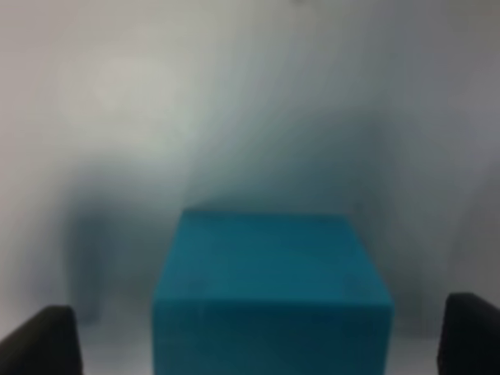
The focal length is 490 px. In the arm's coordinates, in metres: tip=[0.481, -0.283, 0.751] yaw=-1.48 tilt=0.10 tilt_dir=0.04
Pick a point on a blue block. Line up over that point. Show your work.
Blue block: pixel (271, 302)
Where the gripper would land: (254, 328)
Error right in the image ≈ 0.003 m
Error up in the image ≈ 0.018 m
Image right, in the arm's axes = (cos(yaw), sin(yaw)) = (cos(-1.48), sin(-1.48)) = (0.091, -0.996)
Image up, in the arm's axes = (-sin(yaw), cos(yaw)) = (0.996, 0.091)
Move = error right × image right + error up × image up = 0.003 × (0.091, -0.996) + 0.018 × (0.996, 0.091) = (0.018, -0.001) m
New position = tip + move = (0.481, -0.283) + (0.018, -0.001) = (0.499, -0.284) m
Length of the move = √(0.018² + (-0.001)²) = 0.018 m
Lined up already (within 0.02 m)? 0.018 < 0.02, so yes
